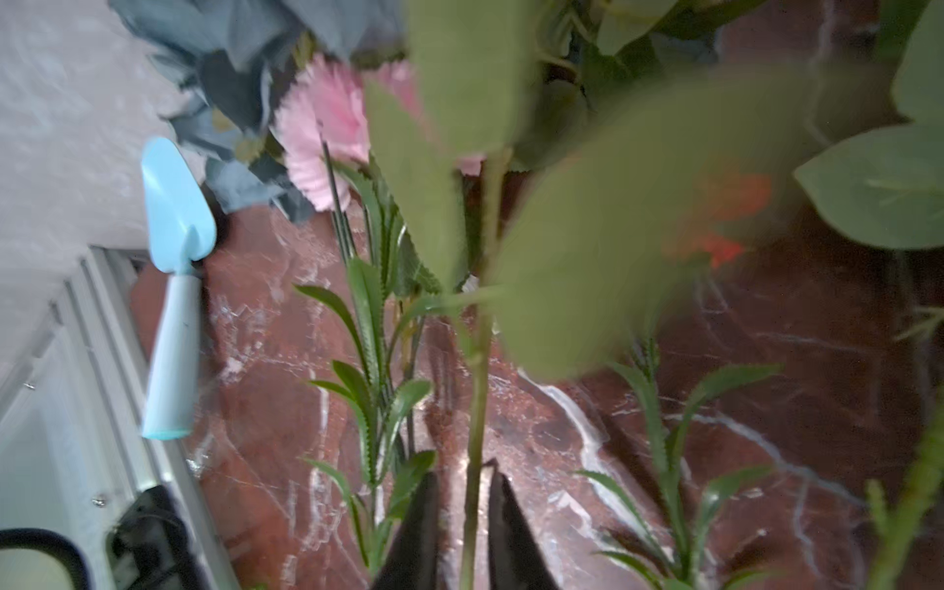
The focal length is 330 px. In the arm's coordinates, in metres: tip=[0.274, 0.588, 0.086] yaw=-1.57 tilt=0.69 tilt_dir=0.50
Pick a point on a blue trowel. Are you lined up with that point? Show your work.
Blue trowel: pixel (182, 226)
Going straight down, the gripper lands at: (463, 486)
Error right in the picture ≈ -0.245 m
Error up in the picture ≈ 0.117 m
Picture right, in the arm's axes = (cos(yaw), sin(yaw)) = (cos(-1.57), sin(-1.57)) = (0.001, -1.000)
Picture up, in the arm's axes = (-sin(yaw), cos(yaw)) = (1.000, 0.001)
Move = error right * picture right + error up * picture up = -0.245 * (0.001, -1.000) + 0.117 * (1.000, 0.001) = (0.117, 0.245) m
Target = tip + move = (0.274, 0.588) + (0.117, 0.245) = (0.391, 0.833) m
Distance to move = sqrt(0.117^2 + 0.245^2) = 0.272 m
Lined up (within 0.02 m)? 0.272 >= 0.02, so no
